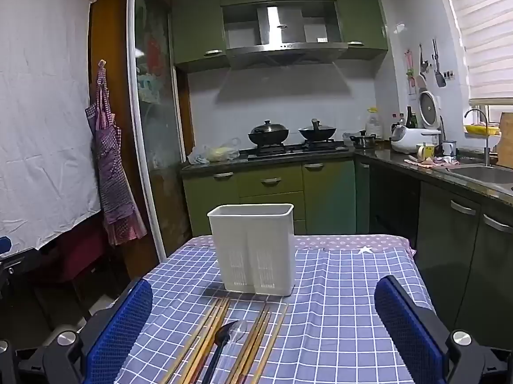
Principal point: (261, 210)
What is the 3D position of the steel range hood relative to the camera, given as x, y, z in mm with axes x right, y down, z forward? 202, -1306, 1894
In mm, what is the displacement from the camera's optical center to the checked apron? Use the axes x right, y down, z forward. -778, -164, 1300
